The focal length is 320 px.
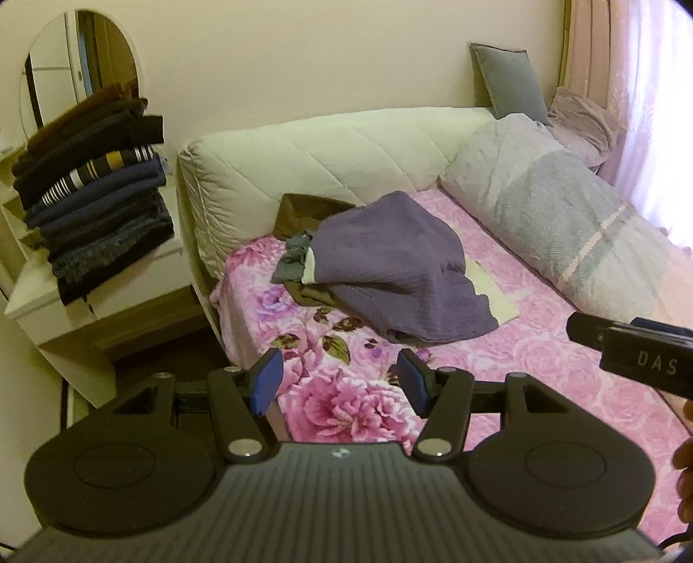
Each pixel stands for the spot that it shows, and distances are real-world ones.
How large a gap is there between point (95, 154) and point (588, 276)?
1166 millimetres

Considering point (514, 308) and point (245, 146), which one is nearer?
point (514, 308)

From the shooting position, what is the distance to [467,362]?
0.58 m

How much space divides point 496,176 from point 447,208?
20.5 centimetres

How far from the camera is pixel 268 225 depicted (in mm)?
889

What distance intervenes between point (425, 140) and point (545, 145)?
17.83 inches

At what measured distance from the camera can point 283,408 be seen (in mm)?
513

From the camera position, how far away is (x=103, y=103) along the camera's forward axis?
1.424ft

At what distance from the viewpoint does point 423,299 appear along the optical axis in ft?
2.04

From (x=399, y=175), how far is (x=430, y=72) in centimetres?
50.4

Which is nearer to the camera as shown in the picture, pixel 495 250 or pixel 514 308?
pixel 514 308

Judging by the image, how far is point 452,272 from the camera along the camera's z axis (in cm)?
70.4

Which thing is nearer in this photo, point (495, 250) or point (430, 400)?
point (430, 400)

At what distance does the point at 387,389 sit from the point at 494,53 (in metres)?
1.44

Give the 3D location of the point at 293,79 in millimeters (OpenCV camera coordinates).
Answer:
(-152, -597, 866)

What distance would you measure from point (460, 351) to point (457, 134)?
0.85 m

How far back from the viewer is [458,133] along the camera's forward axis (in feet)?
3.53

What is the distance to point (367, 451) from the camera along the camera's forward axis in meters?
0.06

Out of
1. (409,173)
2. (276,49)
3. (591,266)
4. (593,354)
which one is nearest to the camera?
(593,354)

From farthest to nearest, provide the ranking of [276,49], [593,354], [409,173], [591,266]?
[409,173], [276,49], [591,266], [593,354]

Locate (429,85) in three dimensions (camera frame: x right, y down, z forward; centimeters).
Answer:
(35.8, -74.9, 110.3)

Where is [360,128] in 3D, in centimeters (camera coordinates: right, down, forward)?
(6.0, -44.8, 94.2)

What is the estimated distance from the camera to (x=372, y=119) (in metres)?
0.97
